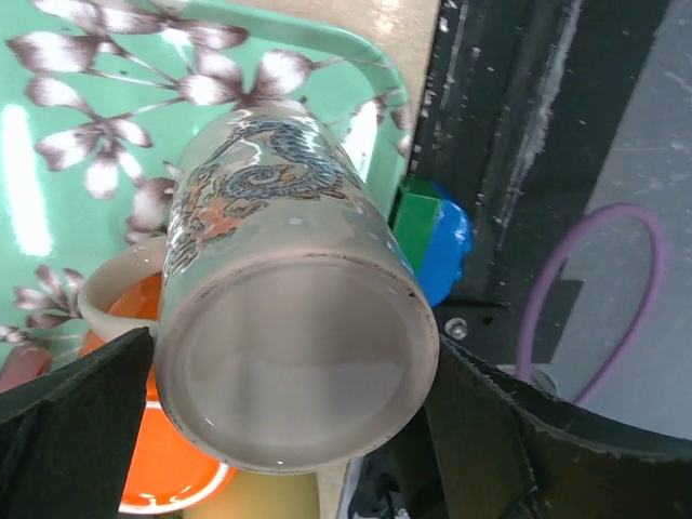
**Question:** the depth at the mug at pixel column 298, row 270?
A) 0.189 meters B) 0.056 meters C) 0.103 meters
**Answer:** C)

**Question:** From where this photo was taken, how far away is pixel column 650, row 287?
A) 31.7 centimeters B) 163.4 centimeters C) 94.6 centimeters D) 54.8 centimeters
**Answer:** A)

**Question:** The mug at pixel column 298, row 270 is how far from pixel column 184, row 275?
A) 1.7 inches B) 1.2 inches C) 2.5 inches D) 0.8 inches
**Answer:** B)

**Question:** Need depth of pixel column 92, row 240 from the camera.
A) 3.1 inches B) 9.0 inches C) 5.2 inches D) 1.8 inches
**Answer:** B)

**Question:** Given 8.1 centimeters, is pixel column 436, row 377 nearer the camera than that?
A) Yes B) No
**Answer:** B)

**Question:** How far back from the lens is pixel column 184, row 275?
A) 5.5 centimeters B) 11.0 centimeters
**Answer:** B)

